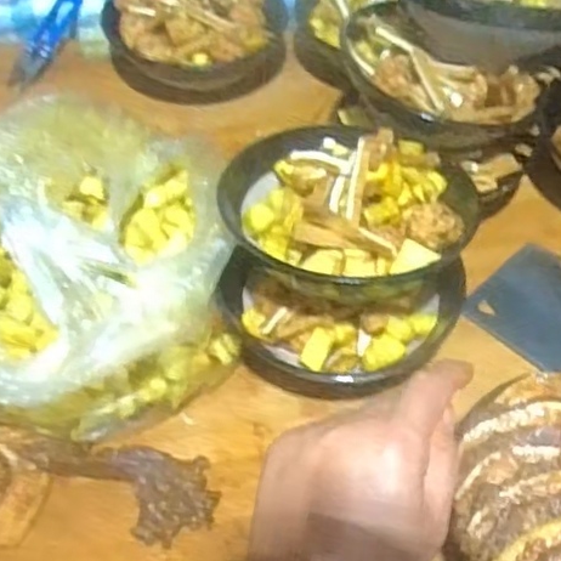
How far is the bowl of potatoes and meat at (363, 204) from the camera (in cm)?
41.8
